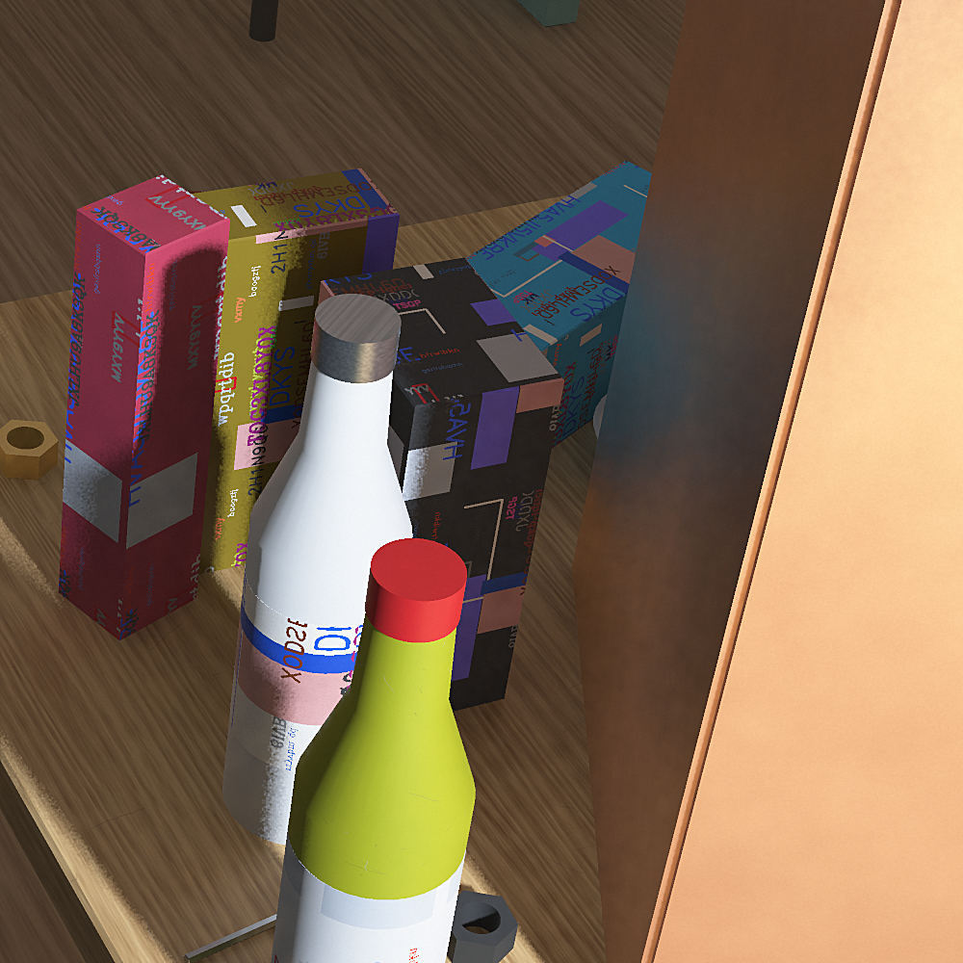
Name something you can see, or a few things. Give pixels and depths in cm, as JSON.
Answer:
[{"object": "nut", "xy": [487, 919], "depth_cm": 100.8}]

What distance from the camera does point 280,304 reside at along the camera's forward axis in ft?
3.537

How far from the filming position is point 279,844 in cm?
103.2

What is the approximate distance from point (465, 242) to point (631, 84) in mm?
1453

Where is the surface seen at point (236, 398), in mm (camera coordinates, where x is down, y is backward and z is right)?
(-35, -1098, -102)

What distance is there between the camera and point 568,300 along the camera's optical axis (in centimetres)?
123.2

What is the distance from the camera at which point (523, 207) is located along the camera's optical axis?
142.6 centimetres

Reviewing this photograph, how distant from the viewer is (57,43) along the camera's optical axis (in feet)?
8.885

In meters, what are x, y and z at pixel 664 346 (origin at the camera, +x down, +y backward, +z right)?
(-0.051, -0.997, 0.069)

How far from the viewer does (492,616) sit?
1.078m

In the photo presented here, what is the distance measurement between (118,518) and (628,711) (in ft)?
0.742

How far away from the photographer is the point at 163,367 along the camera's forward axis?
1.036 m

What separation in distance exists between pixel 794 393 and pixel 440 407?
0.236 m

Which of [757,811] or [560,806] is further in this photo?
[560,806]

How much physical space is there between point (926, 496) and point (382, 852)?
0.680 ft

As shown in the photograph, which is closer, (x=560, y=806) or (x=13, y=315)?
(x=560, y=806)

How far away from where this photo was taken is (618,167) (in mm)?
1334

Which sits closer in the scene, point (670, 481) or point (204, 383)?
point (670, 481)
